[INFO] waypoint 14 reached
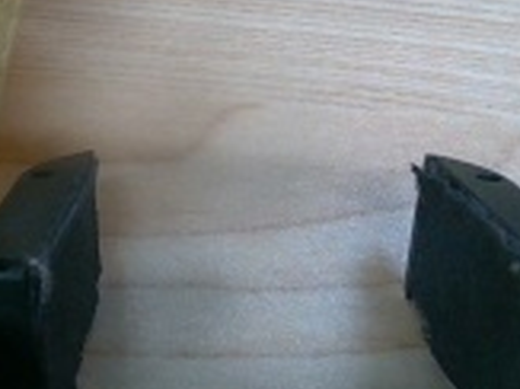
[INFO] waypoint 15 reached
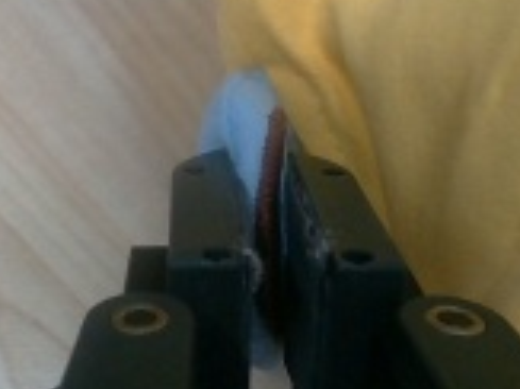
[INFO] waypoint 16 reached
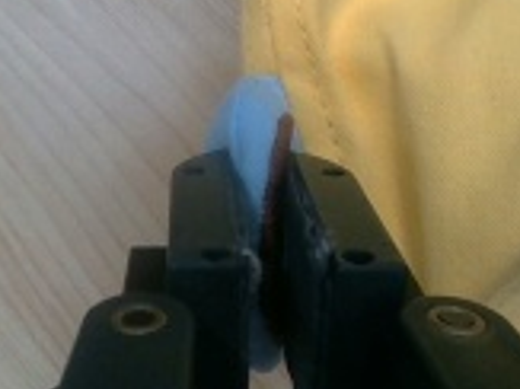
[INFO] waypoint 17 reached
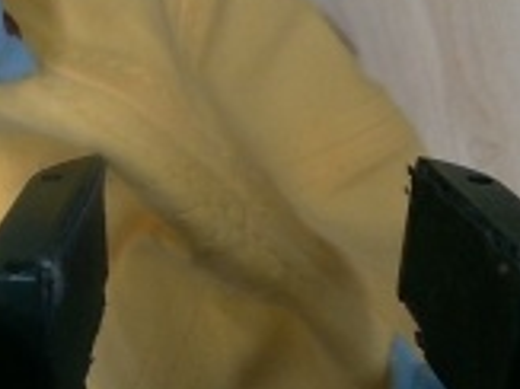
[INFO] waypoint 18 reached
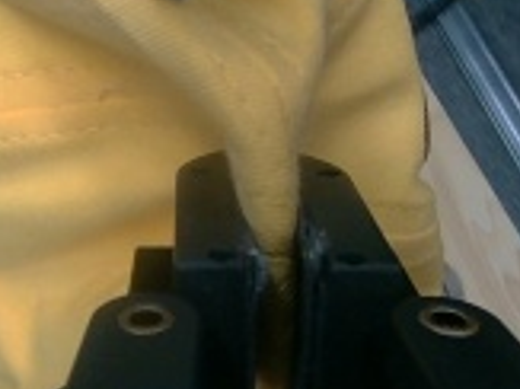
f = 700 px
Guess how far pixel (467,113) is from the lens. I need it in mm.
about 1327 mm

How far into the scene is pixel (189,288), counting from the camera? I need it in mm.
about 79 mm

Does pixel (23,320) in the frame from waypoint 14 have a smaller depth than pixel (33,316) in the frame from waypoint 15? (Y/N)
Y

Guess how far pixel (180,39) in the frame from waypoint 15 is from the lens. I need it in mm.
about 155 mm

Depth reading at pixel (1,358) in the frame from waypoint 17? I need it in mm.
about 71 mm

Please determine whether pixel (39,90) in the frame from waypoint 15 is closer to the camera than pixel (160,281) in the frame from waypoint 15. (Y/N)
N

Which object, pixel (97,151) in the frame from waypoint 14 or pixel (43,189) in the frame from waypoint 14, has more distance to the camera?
pixel (97,151) in the frame from waypoint 14

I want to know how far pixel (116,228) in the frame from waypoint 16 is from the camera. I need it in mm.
about 230 mm

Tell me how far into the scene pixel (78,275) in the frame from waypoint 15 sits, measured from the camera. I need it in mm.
about 137 mm

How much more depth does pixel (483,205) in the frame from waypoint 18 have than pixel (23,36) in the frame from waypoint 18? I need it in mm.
about 378 mm

